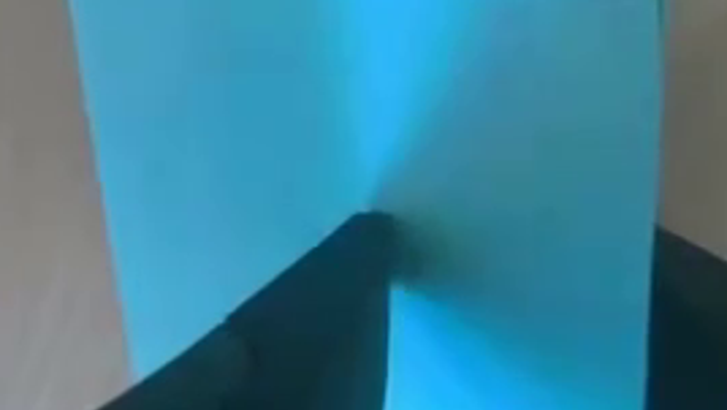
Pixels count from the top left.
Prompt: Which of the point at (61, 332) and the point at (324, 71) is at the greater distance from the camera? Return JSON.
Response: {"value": "point at (61, 332)"}

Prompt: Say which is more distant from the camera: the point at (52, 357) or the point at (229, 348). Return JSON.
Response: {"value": "point at (52, 357)"}

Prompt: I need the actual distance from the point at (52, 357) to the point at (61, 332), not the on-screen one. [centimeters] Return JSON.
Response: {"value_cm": 0.4}

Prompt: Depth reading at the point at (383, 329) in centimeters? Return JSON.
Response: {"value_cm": 9.6}

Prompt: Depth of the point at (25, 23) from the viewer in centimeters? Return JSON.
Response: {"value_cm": 10.9}

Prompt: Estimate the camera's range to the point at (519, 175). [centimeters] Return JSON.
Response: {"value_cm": 9.5}

